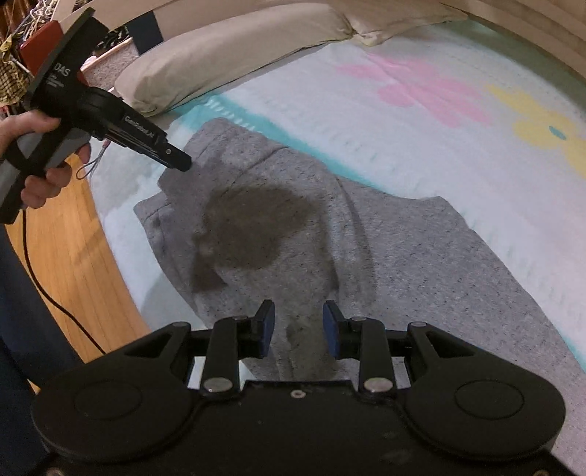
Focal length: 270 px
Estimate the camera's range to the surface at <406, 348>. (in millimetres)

89

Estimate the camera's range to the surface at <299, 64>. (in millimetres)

515

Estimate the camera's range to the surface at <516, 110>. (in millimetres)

401

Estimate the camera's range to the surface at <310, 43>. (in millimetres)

531

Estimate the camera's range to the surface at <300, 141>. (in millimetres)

392

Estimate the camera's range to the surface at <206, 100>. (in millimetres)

473

